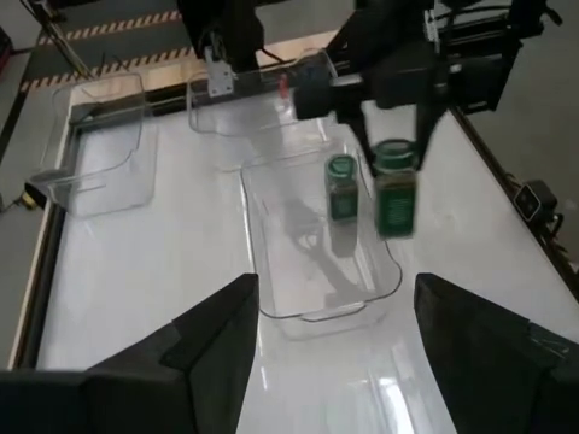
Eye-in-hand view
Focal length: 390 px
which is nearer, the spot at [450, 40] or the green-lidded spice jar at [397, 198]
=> the green-lidded spice jar at [397, 198]
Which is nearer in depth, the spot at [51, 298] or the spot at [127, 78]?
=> the spot at [51, 298]
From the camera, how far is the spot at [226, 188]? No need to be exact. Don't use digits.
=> sixty-eight centimetres
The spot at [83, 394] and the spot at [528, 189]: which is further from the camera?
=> the spot at [528, 189]
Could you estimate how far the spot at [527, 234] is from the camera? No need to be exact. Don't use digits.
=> fifty-six centimetres
